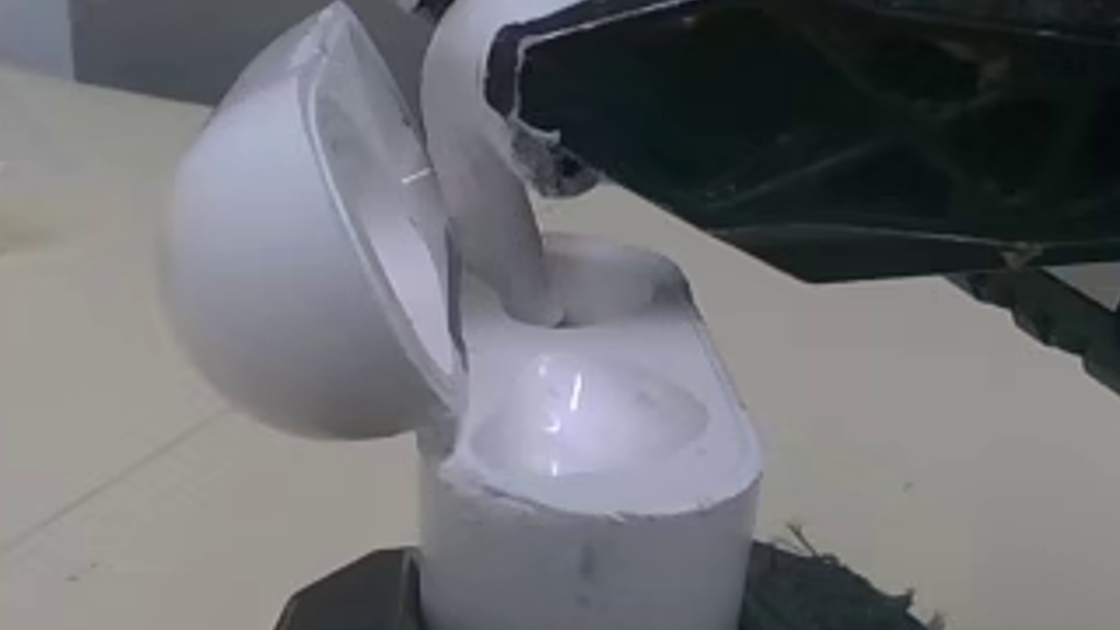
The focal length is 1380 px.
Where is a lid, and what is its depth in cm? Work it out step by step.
Pixel: (302, 239)
Edge pixels: (229, 94), (398, 432)
Apparent size = √((398 - 229)² + (432 - 94)²) = 378 px
Actual size ≈ 2.2 cm
Distance from the camera = focal length × actual size / apparent size = 1380 × 2.2 / 378 = 8.0 cm
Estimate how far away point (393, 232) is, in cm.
8.2
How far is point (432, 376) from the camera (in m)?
0.079
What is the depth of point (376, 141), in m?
0.084
